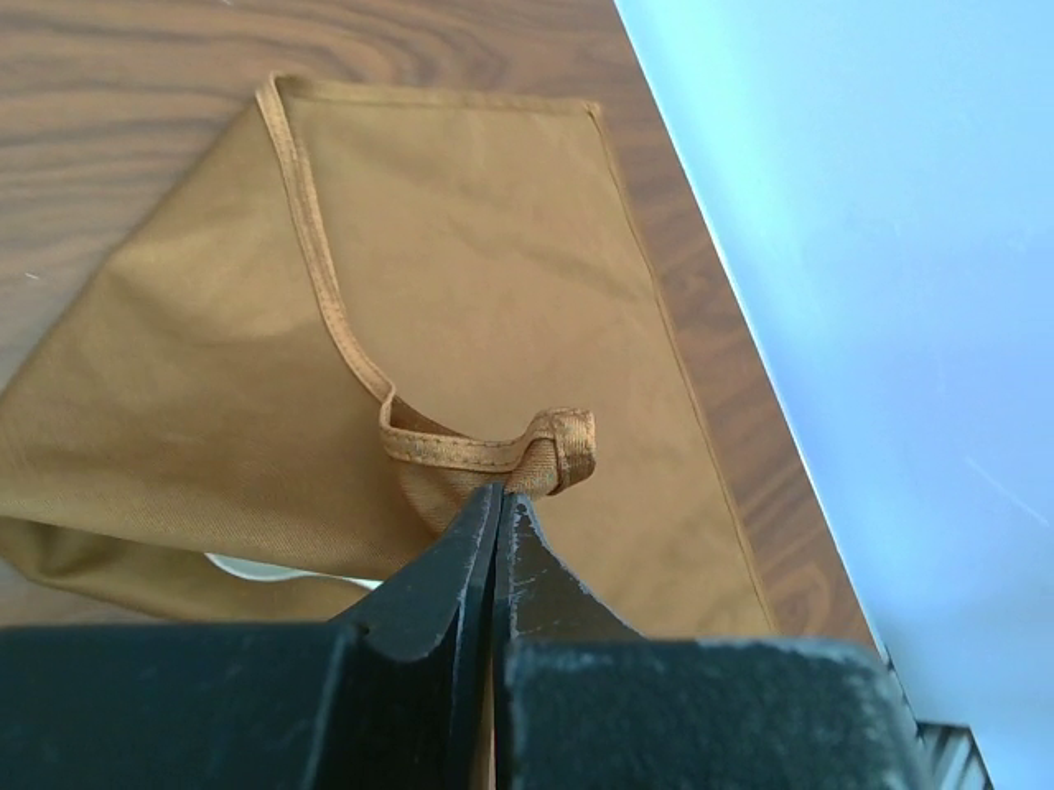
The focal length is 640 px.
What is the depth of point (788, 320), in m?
0.476
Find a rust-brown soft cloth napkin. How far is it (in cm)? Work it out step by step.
Pixel: (437, 242)
Edges: (45, 341), (679, 363)
Size in the image = √((679 − 45)² + (363 − 341)²) = 634 px
Physical size ≈ 30.3 cm
Depth = focal length × physical size ÷ size in the image = 640 × 30.3 ÷ 634 = 30.6 cm
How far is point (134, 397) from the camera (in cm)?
20.8
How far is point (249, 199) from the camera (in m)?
0.252
